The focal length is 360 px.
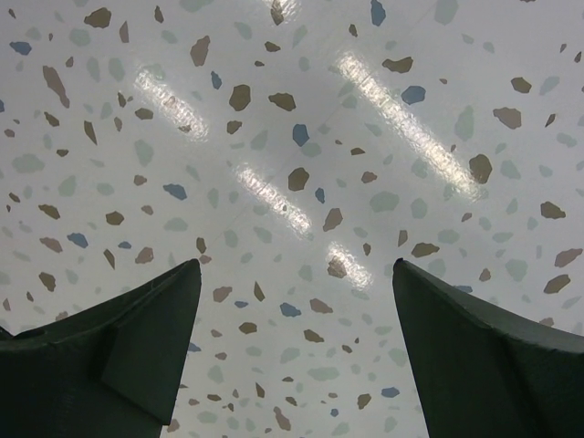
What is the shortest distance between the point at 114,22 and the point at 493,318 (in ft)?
0.942

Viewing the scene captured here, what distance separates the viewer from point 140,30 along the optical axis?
24.6cm

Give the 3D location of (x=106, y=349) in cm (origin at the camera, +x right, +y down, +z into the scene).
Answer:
(-4.1, 2.7, 7.6)

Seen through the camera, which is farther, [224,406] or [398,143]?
[224,406]

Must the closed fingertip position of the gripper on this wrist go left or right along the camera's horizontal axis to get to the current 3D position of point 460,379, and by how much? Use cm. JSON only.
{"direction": "right", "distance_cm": 4.1}

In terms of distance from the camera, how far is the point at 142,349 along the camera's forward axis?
0.307ft

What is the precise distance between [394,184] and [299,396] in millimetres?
215

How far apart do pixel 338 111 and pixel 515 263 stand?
17.6 centimetres

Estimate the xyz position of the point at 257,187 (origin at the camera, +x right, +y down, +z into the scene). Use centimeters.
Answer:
(-3.2, -2.8, 27.4)

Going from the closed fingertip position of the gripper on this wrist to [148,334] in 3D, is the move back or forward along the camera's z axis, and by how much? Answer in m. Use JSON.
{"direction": "back", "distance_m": 0.053}

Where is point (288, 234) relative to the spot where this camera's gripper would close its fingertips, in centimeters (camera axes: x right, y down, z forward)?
(-0.7, -1.0, 13.4)

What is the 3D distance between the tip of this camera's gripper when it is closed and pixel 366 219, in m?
0.136

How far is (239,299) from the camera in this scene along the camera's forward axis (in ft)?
1.010

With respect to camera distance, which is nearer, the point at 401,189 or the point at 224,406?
the point at 401,189

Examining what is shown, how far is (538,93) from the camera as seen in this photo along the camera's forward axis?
0.233 m

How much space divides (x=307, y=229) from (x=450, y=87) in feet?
0.461

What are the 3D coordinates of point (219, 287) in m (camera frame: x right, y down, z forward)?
(-0.068, 0.054, 0.306)

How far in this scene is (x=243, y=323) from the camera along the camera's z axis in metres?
0.315

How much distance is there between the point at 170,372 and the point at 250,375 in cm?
24.0

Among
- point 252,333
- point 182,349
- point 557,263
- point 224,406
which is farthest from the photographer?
point 224,406

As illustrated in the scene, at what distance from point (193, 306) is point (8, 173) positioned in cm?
26.1

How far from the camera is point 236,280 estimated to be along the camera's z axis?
0.990 ft

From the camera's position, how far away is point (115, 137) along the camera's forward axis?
0.893ft

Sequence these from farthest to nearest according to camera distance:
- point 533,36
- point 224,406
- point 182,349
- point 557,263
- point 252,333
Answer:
point 224,406, point 252,333, point 557,263, point 533,36, point 182,349

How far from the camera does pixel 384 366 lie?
0.315m

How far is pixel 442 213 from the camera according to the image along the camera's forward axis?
0.872 feet
